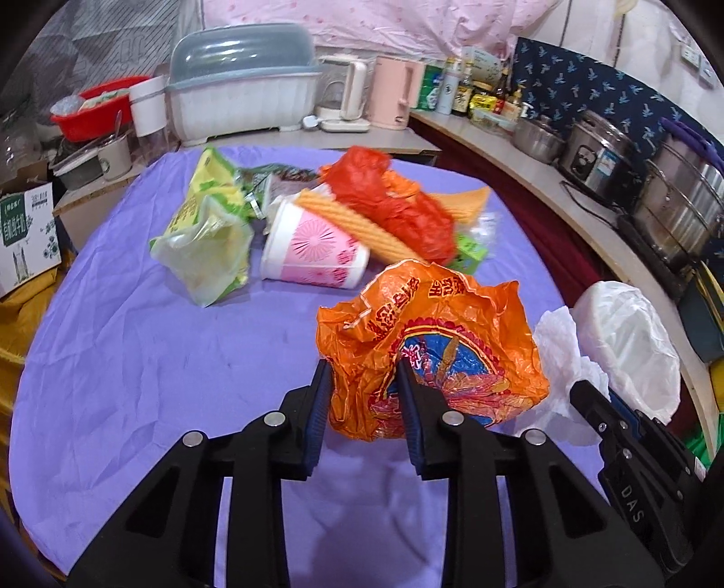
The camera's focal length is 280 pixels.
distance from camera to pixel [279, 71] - 466mm
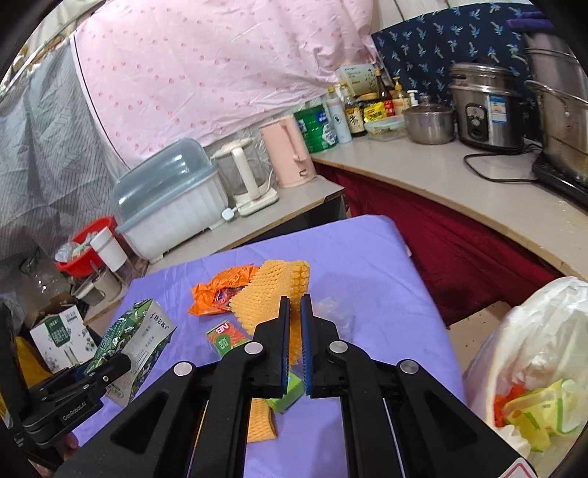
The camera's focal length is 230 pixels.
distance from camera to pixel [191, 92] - 631mm
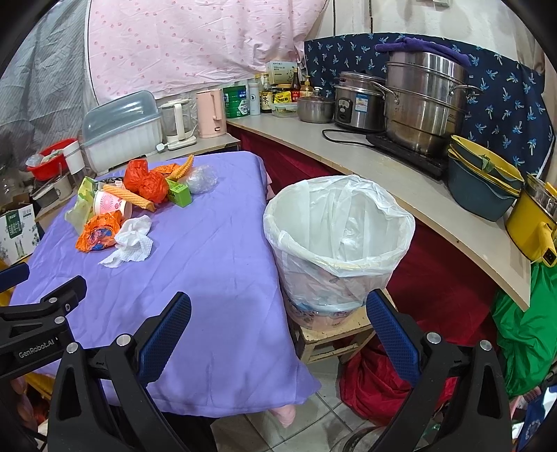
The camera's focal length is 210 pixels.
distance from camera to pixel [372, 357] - 652mm
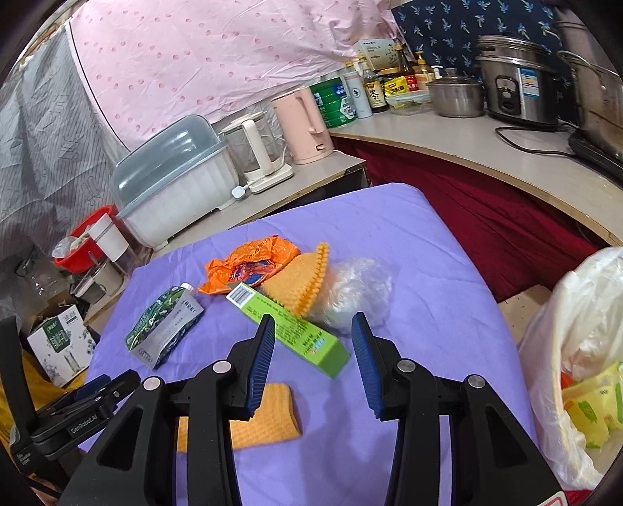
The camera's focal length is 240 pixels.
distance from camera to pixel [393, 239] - 302mm
